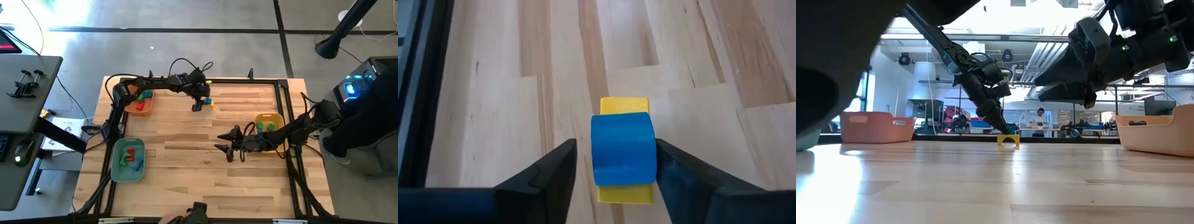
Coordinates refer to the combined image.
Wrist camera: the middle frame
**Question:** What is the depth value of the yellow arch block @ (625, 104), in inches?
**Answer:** 4.4 inches.

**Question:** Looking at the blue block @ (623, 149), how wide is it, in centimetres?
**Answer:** 2.7 centimetres.

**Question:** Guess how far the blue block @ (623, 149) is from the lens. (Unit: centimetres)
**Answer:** 8.6 centimetres.

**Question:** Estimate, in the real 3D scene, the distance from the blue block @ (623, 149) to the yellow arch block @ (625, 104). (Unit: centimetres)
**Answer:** 3.3 centimetres.

